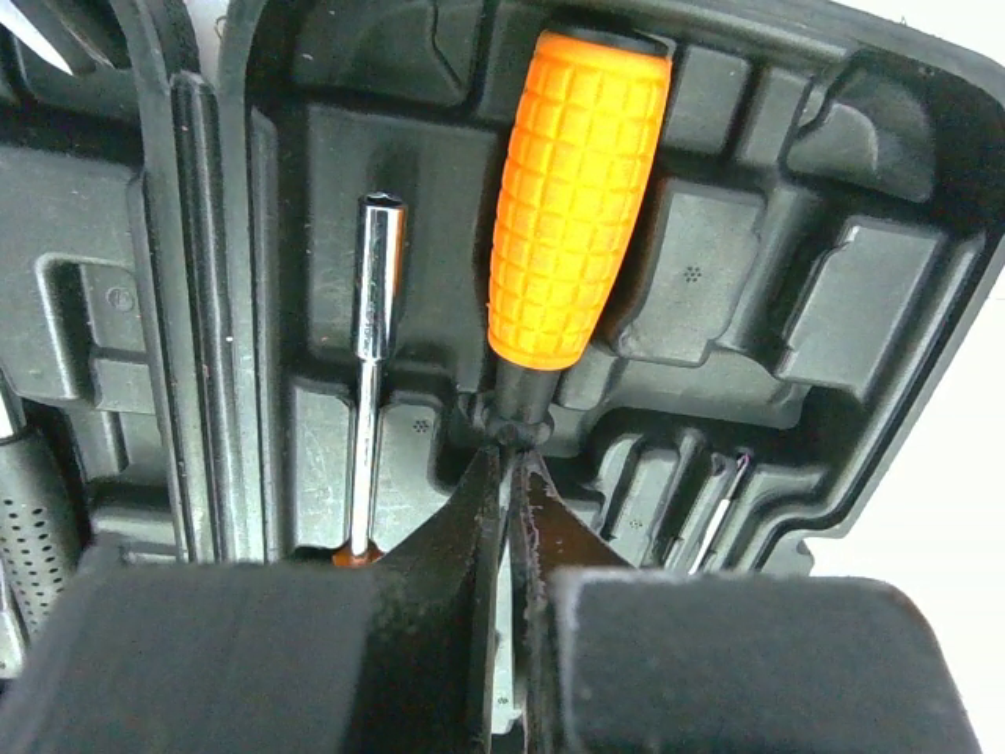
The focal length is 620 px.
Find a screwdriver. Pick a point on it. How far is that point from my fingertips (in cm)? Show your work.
Where the fingertips would meet: at (505, 461), depth ≈ 14.9 cm
Screwdriver: at (584, 137), depth ≈ 9.0 cm
Ahead = object depth - fingertip depth = 9.0 - 14.9 = -5.9 cm
Right of the fingertips ≈ 1.2 cm
Down from the fingertips ≈ -5.5 cm
Straight-line distance = √(ahead² + right² + down²) = √((-5.9)² + 1.2² + (-5.5)²) = 8.2 cm
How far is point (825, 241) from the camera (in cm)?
10.6
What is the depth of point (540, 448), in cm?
14.1
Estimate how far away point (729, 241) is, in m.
0.10
